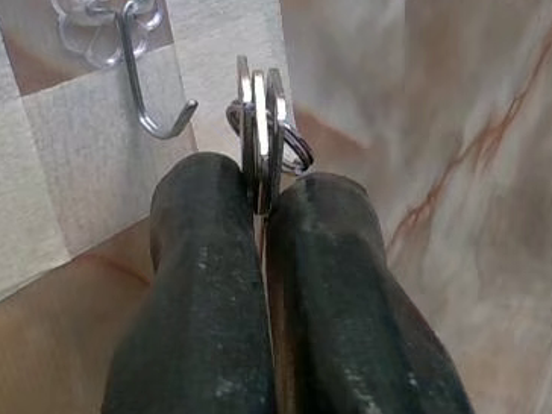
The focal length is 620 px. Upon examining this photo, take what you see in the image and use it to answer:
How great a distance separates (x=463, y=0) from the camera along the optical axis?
19.4 centimetres

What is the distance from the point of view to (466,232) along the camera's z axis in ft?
0.811

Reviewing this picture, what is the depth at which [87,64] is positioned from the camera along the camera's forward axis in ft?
0.336

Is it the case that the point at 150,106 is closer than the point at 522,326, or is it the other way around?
the point at 150,106

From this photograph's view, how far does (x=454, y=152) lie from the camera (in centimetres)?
21.9

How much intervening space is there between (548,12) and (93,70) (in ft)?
0.673

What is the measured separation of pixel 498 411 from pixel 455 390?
0.321 meters

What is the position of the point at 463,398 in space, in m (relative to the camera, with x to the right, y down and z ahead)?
(0.019, 0.019, 0.066)

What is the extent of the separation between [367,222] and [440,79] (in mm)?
123

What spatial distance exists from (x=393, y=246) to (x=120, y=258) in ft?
0.355

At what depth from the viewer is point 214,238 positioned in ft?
0.260

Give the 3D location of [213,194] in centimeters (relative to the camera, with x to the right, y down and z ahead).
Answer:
(-1.0, -0.2, 9.6)

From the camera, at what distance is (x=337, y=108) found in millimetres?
161

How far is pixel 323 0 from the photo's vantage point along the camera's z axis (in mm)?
145

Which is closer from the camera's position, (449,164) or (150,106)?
(150,106)

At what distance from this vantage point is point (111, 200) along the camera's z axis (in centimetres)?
11.4

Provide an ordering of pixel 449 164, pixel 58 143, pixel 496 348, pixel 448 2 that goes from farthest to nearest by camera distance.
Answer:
pixel 496 348, pixel 449 164, pixel 448 2, pixel 58 143

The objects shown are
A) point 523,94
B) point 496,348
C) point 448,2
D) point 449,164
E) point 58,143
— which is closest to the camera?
point 58,143

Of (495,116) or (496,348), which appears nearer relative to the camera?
(495,116)

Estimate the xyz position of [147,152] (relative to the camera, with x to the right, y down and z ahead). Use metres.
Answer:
(-0.025, -0.011, 0.117)

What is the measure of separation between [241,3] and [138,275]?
0.059 m

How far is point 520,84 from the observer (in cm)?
24.7

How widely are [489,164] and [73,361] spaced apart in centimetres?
18.1
